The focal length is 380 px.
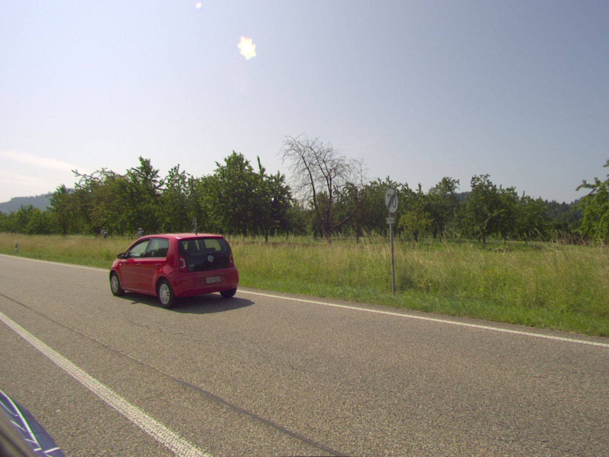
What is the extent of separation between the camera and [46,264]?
20226 mm

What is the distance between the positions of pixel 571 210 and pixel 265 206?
23.4 meters

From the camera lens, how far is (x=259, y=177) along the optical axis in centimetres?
3716

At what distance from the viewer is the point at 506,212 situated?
3674cm

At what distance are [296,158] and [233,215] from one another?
7.72 meters

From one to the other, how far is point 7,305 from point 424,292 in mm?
9491

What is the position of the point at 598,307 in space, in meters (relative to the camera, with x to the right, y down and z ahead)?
(5.40, 1.42, 6.72)

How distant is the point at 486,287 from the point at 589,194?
1432 cm

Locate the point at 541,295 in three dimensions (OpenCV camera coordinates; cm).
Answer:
(480, 132, 747)

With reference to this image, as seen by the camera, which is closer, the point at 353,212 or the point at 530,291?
the point at 530,291

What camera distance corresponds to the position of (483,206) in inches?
1472

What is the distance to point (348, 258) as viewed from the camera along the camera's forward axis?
11.6m

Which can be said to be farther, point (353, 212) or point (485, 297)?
point (353, 212)

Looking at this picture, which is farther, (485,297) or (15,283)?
(15,283)

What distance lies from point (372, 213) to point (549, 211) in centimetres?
2437

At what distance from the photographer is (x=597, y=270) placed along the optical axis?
8135 mm

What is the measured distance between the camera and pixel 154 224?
1500 inches

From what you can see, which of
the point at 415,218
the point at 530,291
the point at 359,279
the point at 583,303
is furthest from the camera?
the point at 415,218

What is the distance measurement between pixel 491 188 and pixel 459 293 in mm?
31727

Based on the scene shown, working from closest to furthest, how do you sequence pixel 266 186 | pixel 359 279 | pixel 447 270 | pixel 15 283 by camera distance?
pixel 447 270 → pixel 359 279 → pixel 15 283 → pixel 266 186

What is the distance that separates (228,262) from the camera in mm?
6347

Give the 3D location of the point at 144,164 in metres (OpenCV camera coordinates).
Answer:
(-16.97, -6.63, 41.31)

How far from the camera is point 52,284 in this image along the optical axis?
12.0 m
